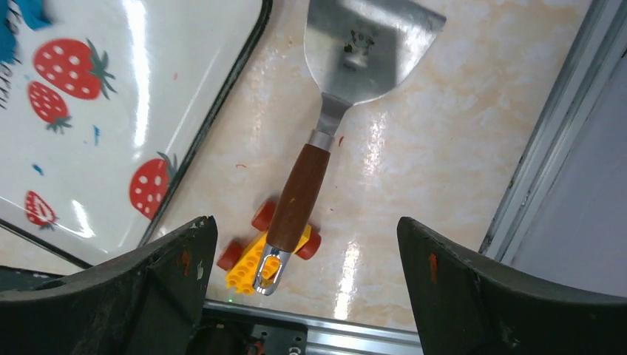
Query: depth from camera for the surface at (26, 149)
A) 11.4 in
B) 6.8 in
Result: A
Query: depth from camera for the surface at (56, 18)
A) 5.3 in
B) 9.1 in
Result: B
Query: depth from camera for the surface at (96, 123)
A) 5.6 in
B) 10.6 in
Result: B
